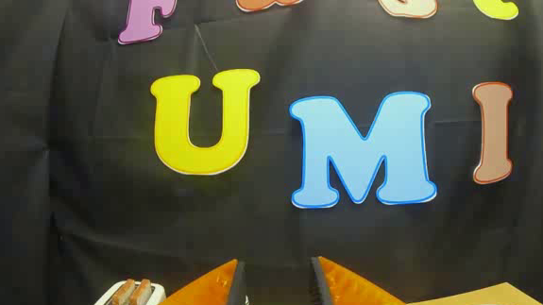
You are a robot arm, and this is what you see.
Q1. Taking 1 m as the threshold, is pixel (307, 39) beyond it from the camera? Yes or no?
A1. No.

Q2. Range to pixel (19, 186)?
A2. 0.733 m.

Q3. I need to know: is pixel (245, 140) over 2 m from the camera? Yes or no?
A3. No.

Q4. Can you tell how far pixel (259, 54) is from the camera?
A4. 0.823 m.

